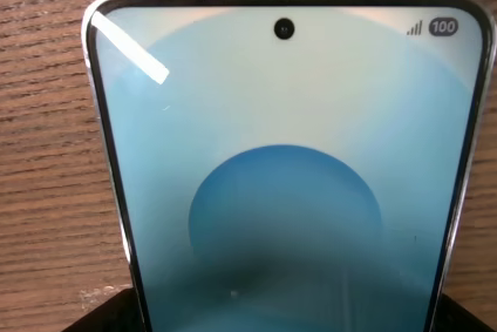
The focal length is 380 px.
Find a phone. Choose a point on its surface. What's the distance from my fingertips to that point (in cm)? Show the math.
Where the fingertips would meet: at (284, 311), depth ≈ 9.5 cm
Phone: at (288, 101), depth ≈ 7.1 cm
Forward = object depth - fingertip depth = 7.1 - 9.5 = -2.4 cm
Right of the fingertips ≈ 0.1 cm
Down from the fingertips ≈ -4.8 cm
Straight-line distance = sqrt(forward^2 + right^2 + down^2) = sqrt((-2.4)^2 + 0.1^2 + (-4.8)^2) = 5.4 cm
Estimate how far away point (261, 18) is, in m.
0.066
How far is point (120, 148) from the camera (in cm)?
7.6
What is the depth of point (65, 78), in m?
0.078
